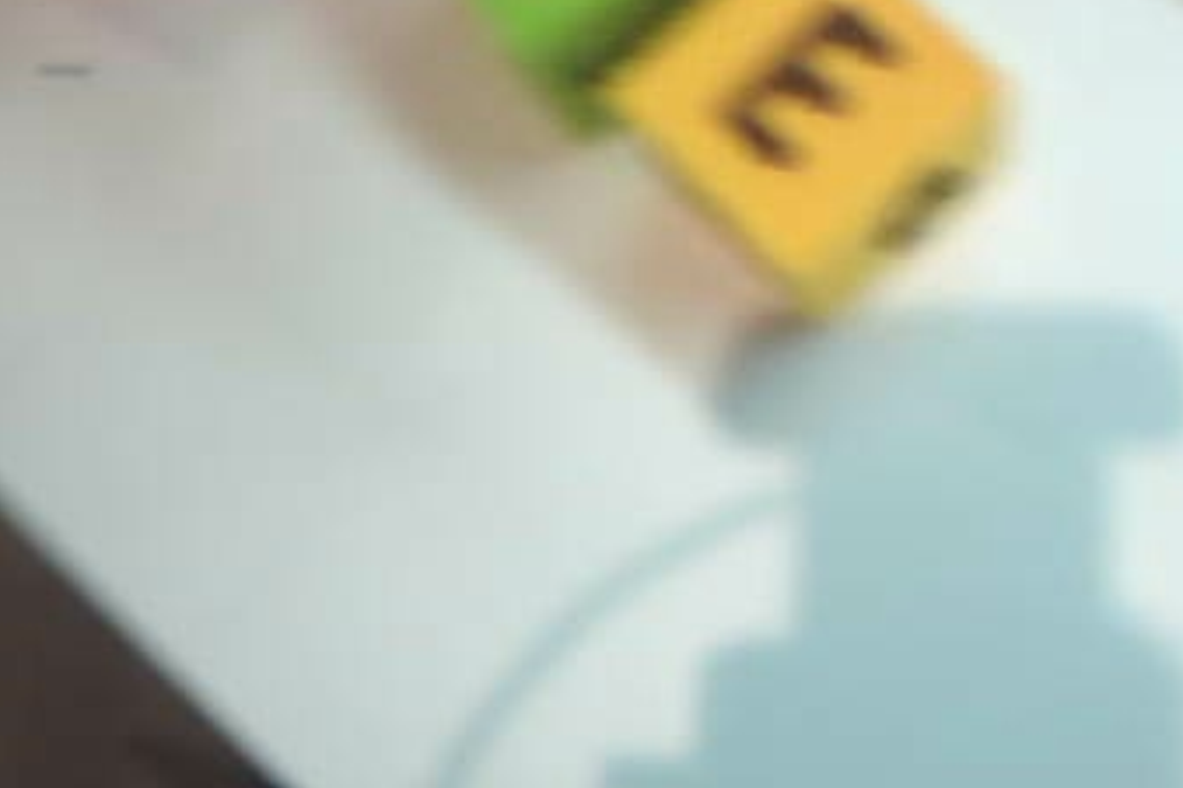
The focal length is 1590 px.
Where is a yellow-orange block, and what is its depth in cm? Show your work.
Position in the image: (810, 99)
Edge pixels: (711, 208), (922, 8)
Size in the image = sqrt((922 - 711)^2 + (208 - 8)^2) = 291 px
Real size ≈ 5.0 cm
Depth = focal length * real size / size in the image = 1590 * 5.0 / 291 = 27.3 cm
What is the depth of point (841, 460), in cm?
30.9
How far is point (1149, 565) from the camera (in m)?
0.30
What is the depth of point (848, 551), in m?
0.30
